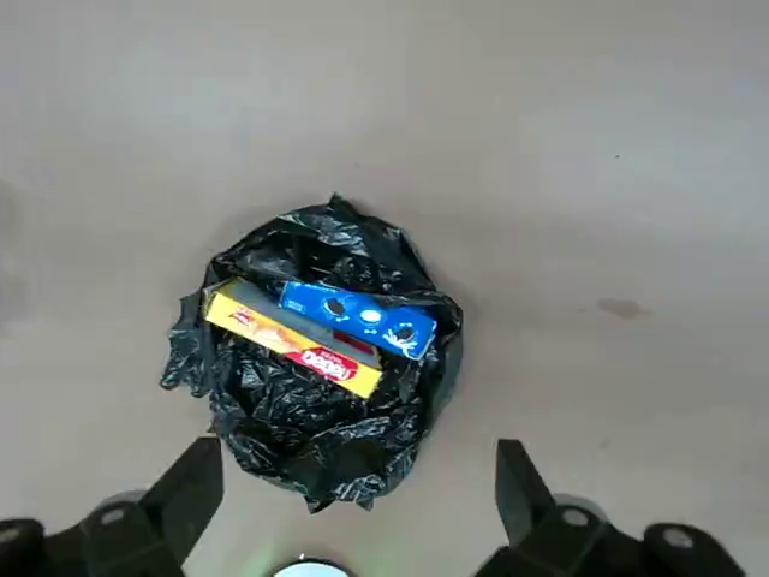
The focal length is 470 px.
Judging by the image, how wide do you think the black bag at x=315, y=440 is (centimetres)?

Approximately 32.4 centimetres.

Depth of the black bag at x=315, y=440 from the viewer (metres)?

Approximately 0.618 metres.

